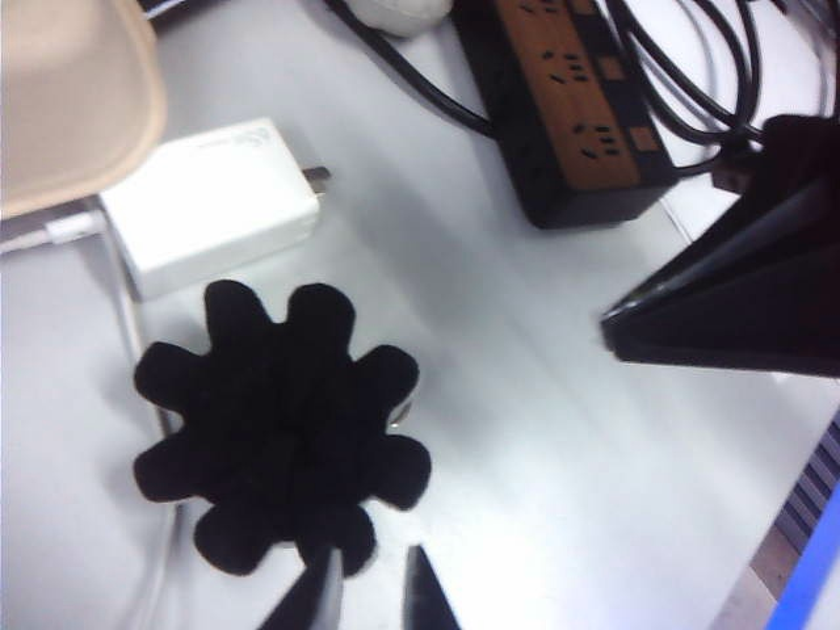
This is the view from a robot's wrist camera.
(1) What's the spacing between the jaw tips and the white plug-in charger block? Roughly is fine.
Solution: Approximately 15 cm
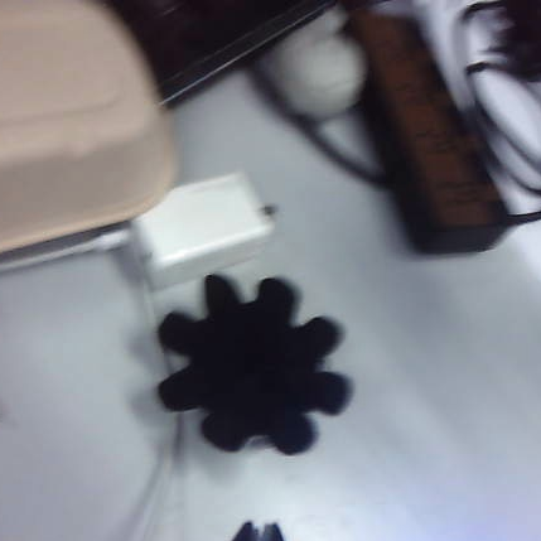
(2) What's the spacing between the jaw tips and the white plug-in charger block? Roughly is fine.
Solution: Approximately 23 cm
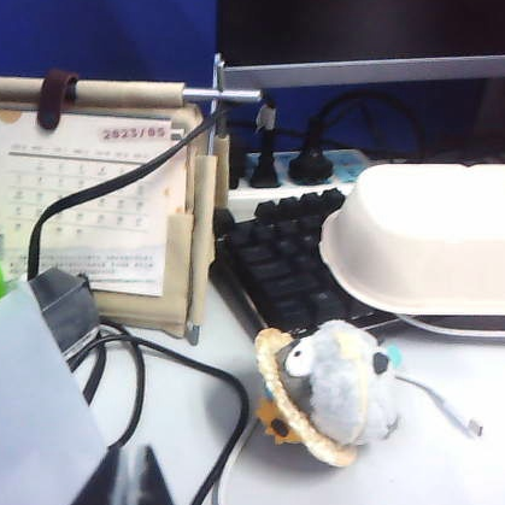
(3) What's the spacing between the jaw tips and the desk calendar? Roughly is fine.
Solution: Approximately 30 cm
